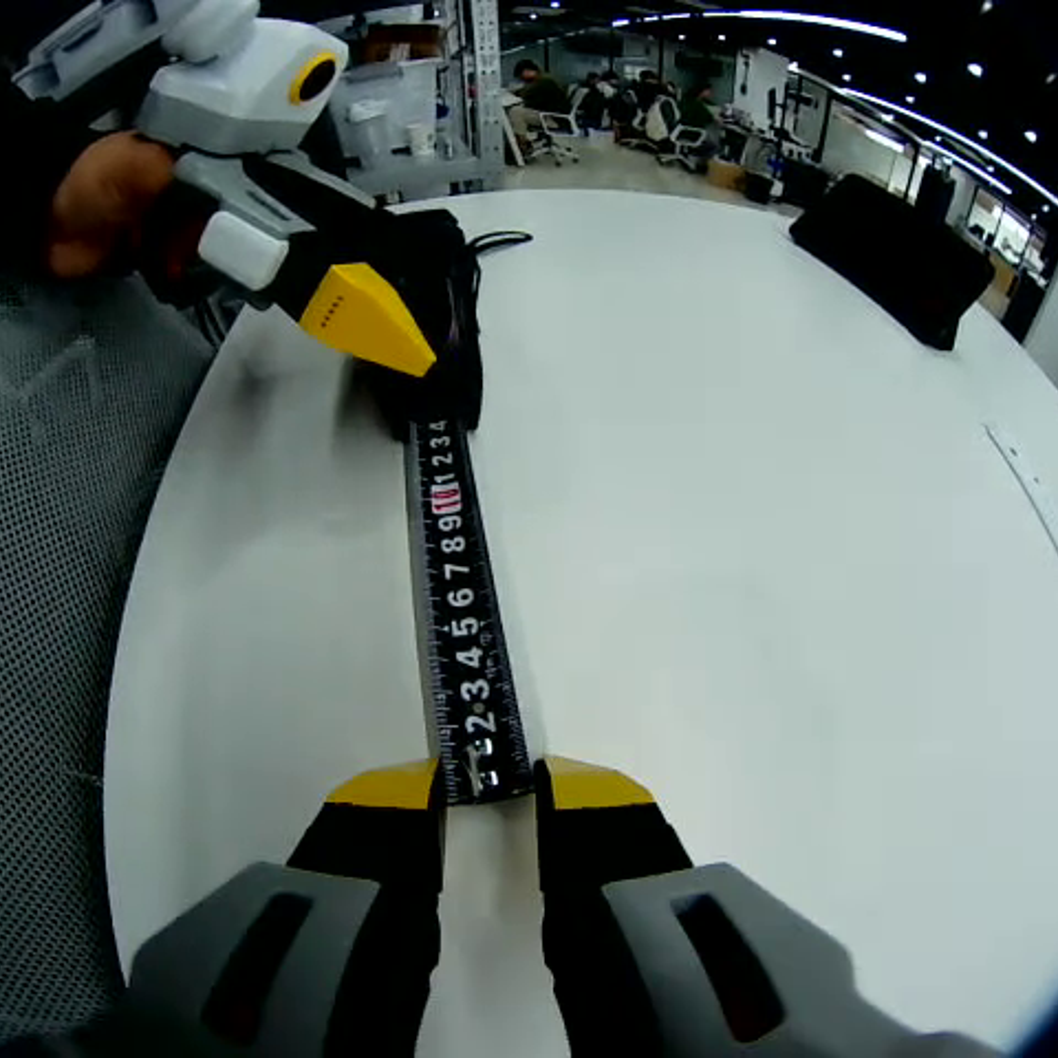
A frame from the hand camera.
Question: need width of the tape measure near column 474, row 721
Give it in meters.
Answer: 0.024 meters

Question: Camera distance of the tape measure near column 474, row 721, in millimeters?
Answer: 118 millimeters

